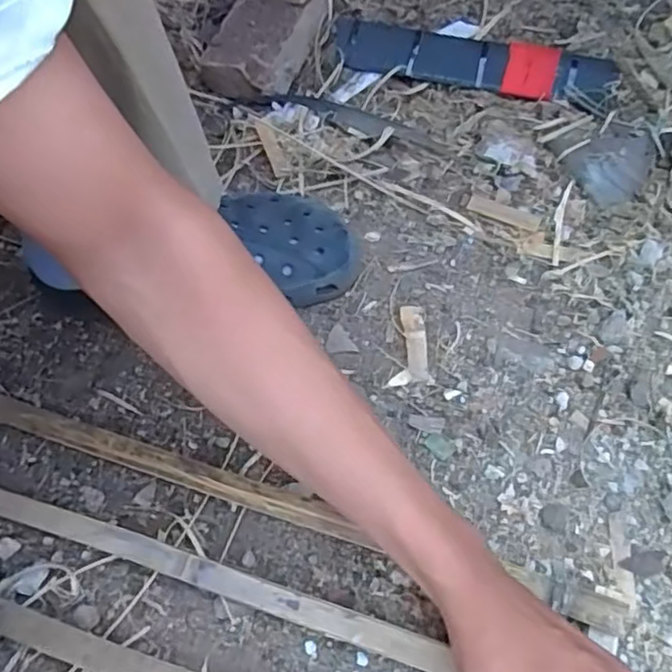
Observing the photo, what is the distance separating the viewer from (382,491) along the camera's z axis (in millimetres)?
350

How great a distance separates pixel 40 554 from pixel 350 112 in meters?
0.48

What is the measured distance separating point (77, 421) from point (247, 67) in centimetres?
39.3

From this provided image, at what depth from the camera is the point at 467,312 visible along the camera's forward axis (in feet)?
1.79

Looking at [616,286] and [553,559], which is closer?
[553,559]

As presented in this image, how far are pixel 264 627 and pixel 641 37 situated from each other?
72.0 centimetres

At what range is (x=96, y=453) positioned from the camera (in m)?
0.50

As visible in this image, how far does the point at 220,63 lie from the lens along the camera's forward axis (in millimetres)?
671

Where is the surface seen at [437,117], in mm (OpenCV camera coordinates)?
(106, -226, 653)

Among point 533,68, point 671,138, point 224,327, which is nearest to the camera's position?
point 224,327

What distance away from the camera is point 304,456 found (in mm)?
353

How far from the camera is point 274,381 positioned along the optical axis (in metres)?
0.34

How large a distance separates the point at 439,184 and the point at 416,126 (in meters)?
0.08

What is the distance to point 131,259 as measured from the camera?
0.32 m

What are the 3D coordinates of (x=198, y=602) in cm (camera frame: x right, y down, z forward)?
(-9.7, 18.8, 45.3)

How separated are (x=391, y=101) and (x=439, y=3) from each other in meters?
0.19

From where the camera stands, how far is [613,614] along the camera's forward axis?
401 millimetres

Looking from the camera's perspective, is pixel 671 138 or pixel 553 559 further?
pixel 671 138

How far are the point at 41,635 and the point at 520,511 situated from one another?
34.0 cm

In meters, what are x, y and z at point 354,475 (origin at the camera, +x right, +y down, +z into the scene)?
(0.011, 0.077, 0.348)

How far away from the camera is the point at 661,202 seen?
0.57 metres

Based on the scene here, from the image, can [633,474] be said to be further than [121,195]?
Yes

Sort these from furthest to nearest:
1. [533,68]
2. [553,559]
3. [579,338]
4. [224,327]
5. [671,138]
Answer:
[533,68], [671,138], [579,338], [553,559], [224,327]
